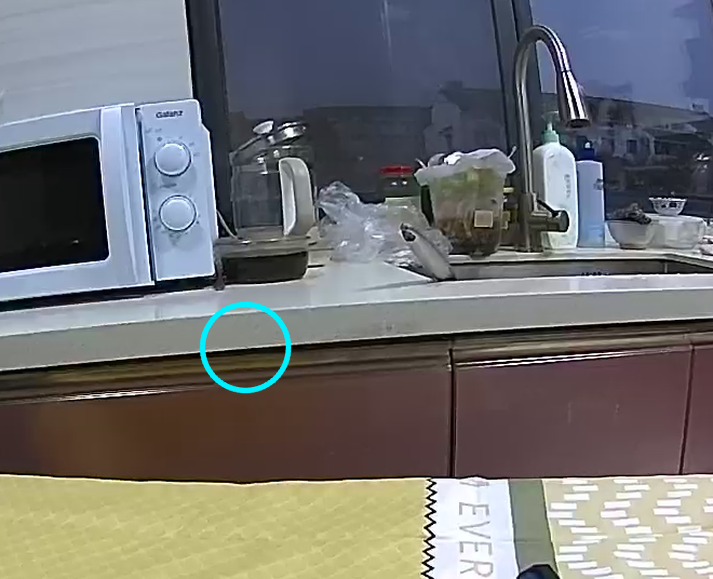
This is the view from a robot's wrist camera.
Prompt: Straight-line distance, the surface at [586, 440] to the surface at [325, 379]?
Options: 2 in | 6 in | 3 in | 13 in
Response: 13 in

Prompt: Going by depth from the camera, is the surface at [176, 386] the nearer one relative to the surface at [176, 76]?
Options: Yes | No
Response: Yes

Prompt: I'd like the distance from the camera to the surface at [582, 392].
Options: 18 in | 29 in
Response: 29 in

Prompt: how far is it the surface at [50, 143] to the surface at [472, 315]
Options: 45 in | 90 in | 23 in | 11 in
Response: 23 in

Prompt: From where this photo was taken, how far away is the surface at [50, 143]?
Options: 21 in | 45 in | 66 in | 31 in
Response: 31 in

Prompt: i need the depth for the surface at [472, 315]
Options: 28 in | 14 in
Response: 28 in

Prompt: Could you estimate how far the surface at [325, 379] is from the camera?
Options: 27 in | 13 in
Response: 27 in

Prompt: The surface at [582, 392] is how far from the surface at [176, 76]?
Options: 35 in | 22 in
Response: 35 in

